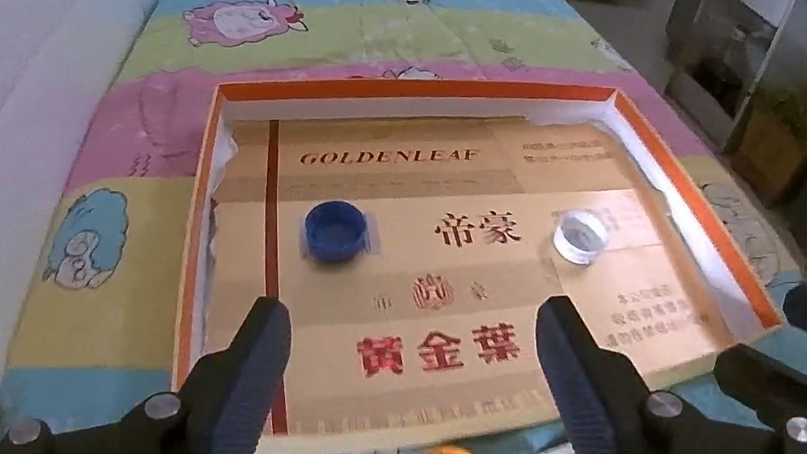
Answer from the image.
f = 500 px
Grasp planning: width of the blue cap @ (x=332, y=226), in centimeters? 3.1cm.
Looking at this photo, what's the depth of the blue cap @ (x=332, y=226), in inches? 9.8in.
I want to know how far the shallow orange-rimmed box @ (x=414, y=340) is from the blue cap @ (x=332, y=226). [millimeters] 71mm.
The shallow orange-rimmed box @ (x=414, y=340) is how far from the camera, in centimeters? 22.2cm.
